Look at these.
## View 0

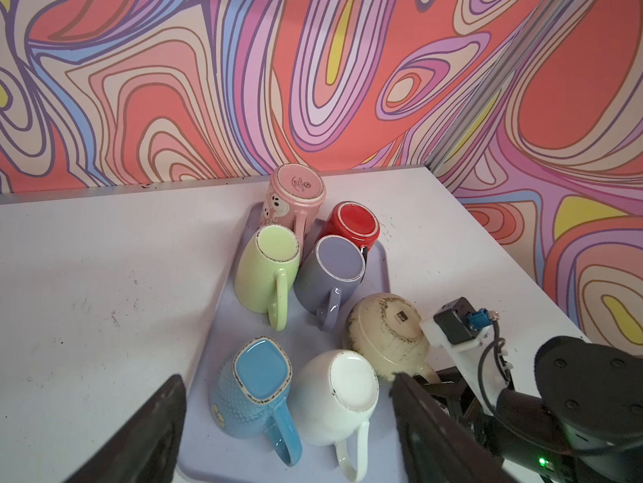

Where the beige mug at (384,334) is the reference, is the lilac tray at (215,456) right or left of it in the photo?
left

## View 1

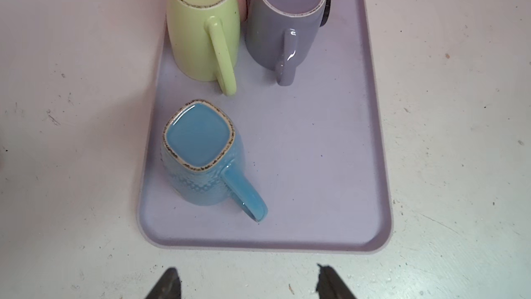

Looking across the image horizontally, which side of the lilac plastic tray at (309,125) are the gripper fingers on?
left

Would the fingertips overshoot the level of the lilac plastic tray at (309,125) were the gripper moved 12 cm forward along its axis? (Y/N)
N

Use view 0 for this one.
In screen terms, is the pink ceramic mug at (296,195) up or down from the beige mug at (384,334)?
up

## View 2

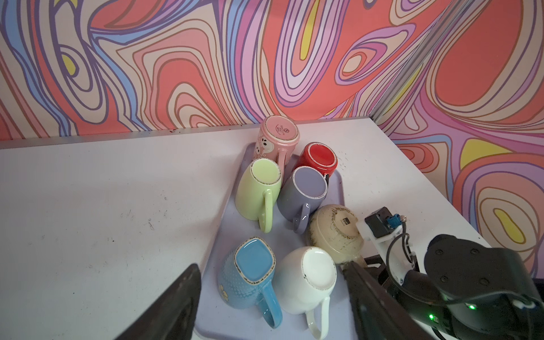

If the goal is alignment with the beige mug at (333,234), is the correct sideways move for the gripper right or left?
right

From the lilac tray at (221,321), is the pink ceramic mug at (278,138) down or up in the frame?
up

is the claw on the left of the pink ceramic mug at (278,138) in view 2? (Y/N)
Y

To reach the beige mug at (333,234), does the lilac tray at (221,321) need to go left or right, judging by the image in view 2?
right

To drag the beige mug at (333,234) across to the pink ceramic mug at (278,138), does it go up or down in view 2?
up

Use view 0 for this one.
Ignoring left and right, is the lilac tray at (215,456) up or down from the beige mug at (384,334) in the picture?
down

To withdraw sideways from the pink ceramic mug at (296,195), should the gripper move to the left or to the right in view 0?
left

